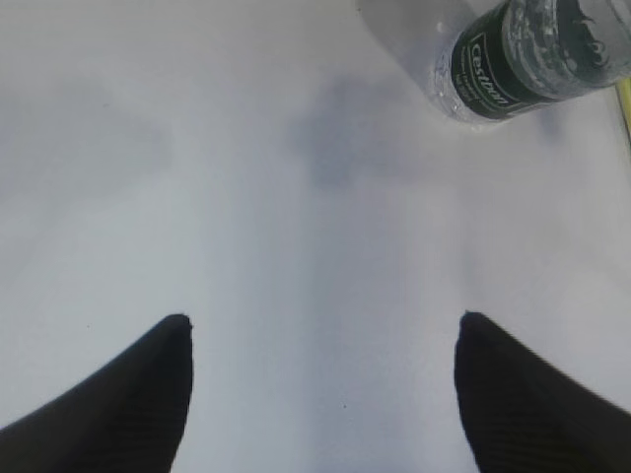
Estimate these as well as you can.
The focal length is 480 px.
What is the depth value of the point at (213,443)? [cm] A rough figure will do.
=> 29 cm
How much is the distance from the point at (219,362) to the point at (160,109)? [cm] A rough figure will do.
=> 15 cm
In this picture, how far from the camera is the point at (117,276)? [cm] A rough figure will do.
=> 27 cm
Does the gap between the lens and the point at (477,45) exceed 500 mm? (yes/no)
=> no
